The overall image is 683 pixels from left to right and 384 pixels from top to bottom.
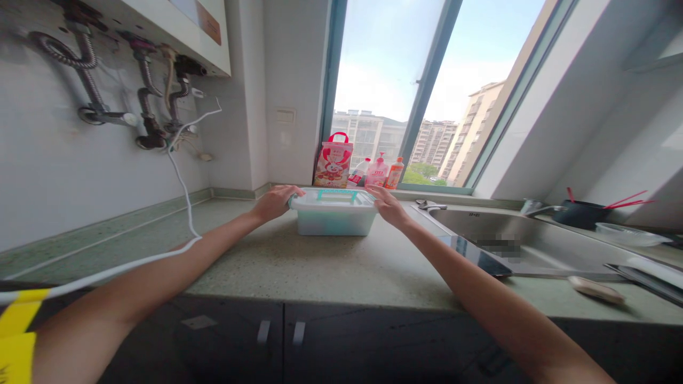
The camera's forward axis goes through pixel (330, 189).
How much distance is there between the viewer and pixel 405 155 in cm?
87.0

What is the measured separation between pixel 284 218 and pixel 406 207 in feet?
1.850

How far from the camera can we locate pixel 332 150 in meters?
0.739

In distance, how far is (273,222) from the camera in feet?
1.596

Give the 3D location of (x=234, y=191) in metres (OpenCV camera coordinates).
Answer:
(-0.398, 0.012, 0.684)

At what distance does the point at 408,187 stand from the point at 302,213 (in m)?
0.818

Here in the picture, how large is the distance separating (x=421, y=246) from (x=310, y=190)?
33.9 centimetres

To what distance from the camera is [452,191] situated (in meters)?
0.965

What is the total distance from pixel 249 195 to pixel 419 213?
2.377 ft

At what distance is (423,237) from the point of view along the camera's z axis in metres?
0.321

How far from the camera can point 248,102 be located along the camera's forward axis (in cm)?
55.3

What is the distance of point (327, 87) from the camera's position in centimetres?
74.4

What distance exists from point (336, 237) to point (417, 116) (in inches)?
32.43

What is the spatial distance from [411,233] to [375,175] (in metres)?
0.544

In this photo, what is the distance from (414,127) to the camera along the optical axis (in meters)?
0.804

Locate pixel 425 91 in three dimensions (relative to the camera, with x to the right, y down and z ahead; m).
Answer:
(0.426, -0.585, 0.742)

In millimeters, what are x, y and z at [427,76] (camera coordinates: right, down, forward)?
(424, -653, 718)

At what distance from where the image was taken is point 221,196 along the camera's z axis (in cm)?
69.9
